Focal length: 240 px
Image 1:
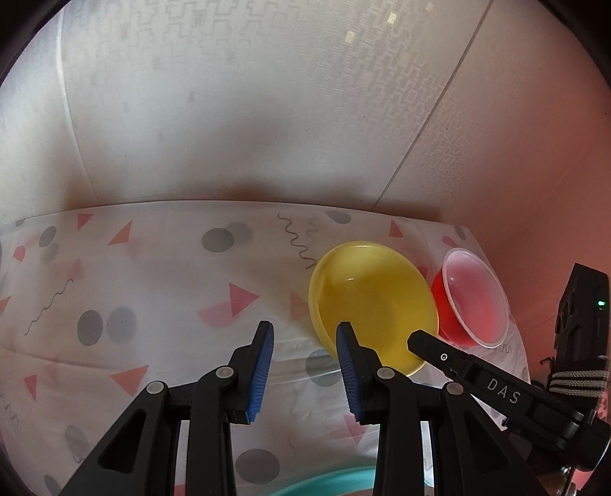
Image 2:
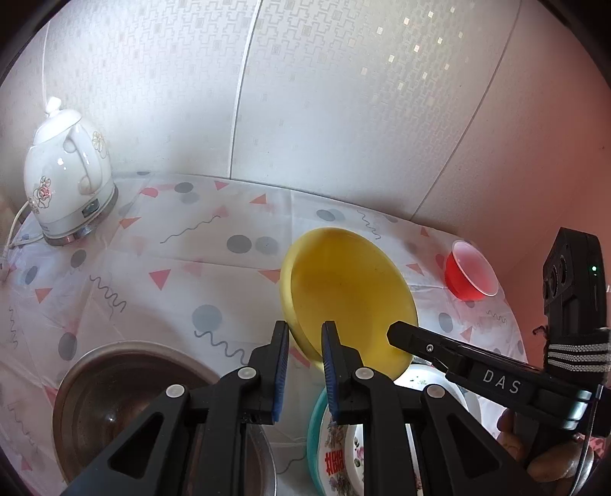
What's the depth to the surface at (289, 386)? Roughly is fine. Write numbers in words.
twenty centimetres
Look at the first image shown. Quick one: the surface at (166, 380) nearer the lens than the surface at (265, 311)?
yep
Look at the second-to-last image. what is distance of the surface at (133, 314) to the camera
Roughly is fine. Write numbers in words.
fifteen centimetres
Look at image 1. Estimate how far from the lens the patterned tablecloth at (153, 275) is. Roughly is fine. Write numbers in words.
seventeen centimetres
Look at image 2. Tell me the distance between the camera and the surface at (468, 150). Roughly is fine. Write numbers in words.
thirty-four centimetres
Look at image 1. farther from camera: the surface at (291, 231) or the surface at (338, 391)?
the surface at (291, 231)
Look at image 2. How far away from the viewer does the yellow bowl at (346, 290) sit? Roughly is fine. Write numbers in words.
nineteen centimetres
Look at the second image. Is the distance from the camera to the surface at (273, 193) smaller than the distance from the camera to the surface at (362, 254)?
nope
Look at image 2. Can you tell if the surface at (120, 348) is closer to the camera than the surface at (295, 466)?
yep
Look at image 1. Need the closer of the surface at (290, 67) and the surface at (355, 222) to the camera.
the surface at (290, 67)
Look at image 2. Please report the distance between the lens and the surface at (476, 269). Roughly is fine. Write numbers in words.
thirty-five centimetres
